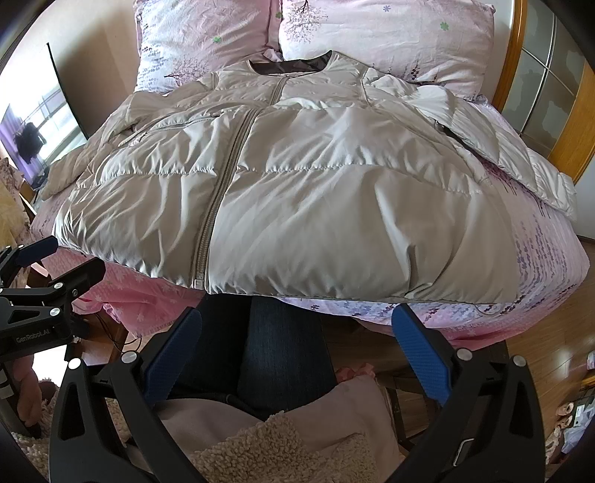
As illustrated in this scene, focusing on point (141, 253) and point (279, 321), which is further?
point (279, 321)

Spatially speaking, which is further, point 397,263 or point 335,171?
point 335,171

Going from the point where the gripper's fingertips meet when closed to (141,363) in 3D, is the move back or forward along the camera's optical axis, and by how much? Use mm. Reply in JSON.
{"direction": "back", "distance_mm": 70}

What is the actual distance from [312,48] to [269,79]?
154mm

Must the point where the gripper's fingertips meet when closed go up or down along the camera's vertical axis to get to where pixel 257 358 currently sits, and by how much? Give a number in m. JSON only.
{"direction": "down", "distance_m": 0.143}

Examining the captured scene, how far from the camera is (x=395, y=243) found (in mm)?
126

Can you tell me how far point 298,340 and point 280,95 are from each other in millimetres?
394

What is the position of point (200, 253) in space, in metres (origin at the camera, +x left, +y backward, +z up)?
(0.067, -0.149, -0.008)

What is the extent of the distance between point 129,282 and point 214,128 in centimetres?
47.2

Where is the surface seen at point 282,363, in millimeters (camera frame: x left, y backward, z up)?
(20, -302, -179)

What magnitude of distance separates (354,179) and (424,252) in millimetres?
66

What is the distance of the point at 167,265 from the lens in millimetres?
143

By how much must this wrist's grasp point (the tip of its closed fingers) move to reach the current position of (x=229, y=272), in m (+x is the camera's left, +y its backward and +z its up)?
(0.042, -0.007, 0.018)

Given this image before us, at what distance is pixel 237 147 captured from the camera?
18.6cm

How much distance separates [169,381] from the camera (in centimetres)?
6.7

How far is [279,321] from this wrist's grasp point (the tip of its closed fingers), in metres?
0.251

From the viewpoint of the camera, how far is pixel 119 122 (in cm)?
27.8

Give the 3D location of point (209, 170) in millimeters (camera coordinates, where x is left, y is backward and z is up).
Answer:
(73, -175, 60)

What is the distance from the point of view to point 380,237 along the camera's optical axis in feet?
0.418

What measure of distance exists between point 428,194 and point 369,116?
10.1 centimetres

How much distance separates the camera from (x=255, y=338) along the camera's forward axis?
34.6cm

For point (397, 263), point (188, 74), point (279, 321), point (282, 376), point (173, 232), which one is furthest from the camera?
point (188, 74)

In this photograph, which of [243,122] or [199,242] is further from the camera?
[243,122]

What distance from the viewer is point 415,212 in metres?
0.136

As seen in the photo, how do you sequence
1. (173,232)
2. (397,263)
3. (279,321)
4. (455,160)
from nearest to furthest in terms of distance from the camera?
(397,263) < (173,232) < (455,160) < (279,321)

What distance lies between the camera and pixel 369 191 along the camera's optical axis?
141 millimetres

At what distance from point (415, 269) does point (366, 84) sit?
1.289 ft
